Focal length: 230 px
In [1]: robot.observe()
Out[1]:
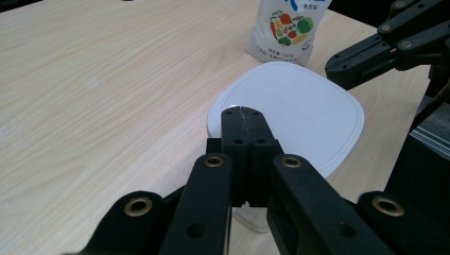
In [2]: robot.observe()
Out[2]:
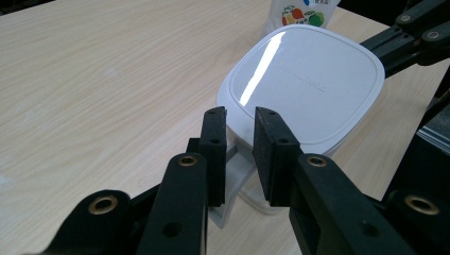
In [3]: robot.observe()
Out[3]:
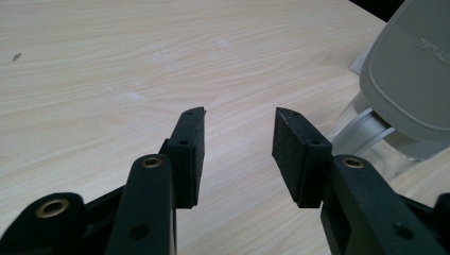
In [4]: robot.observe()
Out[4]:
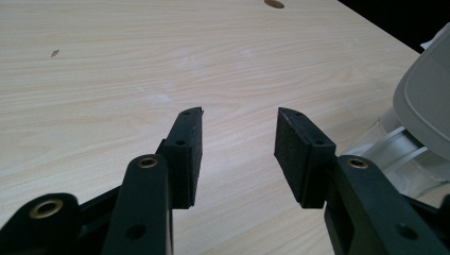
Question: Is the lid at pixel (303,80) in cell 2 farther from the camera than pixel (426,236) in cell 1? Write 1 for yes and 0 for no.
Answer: 1

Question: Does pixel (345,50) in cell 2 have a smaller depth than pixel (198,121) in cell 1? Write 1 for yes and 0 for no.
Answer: 1

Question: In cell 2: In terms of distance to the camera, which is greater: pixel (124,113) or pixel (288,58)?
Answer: pixel (124,113)

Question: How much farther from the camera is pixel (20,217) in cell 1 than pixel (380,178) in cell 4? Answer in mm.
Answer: 125

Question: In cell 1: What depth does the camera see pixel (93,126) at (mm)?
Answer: 252

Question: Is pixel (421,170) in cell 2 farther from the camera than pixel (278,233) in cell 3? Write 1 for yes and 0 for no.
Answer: 1

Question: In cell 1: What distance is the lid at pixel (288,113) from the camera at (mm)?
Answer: 116

